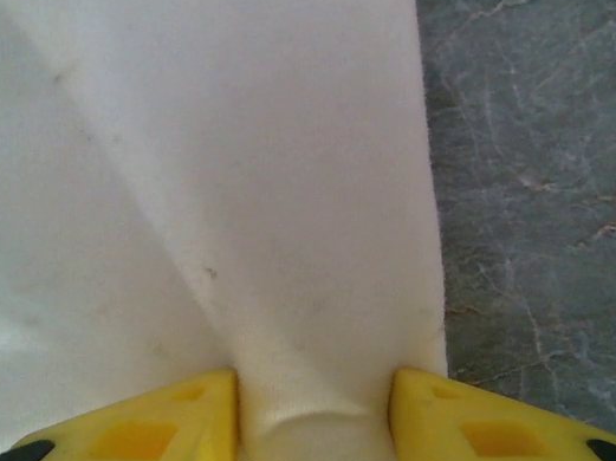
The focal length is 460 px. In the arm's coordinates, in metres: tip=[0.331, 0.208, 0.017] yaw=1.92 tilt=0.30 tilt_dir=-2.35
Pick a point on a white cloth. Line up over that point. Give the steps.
White cloth: at (183, 176)
Where the gripper would land: (320, 391)
Error right in the image: about -0.026 m
Error up in the image: about 0.043 m
Image right, in the arm's axes = (cos(yaw), sin(yaw)) = (cos(1.92), sin(1.92)) = (-0.342, 0.940)
Image up, in the arm's axes = (-sin(yaw), cos(yaw)) = (-0.940, -0.342)
Move = error right * image right + error up * image up = -0.026 * (-0.342, 0.940) + 0.043 * (-0.940, -0.342) = (-0.032, -0.039) m
Goal = tip + move = (0.331, 0.208) + (-0.032, -0.039) = (0.299, 0.169) m
Length of the move = sqrt((-0.032)^2 + (-0.039)^2) = 0.050 m
Lined up before the move (within 0.02 m)? 0.050 >= 0.02, so no
